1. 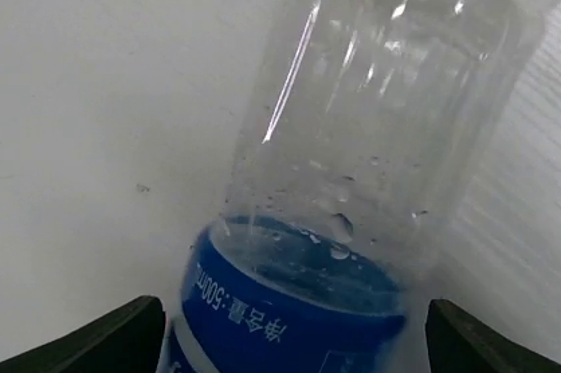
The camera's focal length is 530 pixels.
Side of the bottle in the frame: right.
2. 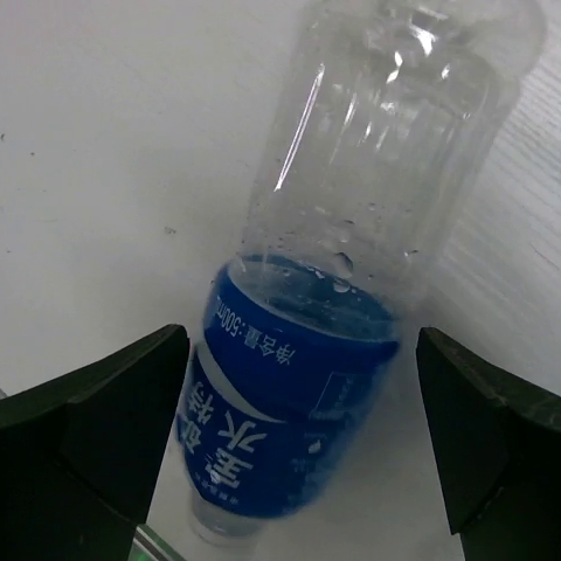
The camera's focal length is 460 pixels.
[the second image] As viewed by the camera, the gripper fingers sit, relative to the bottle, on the left.
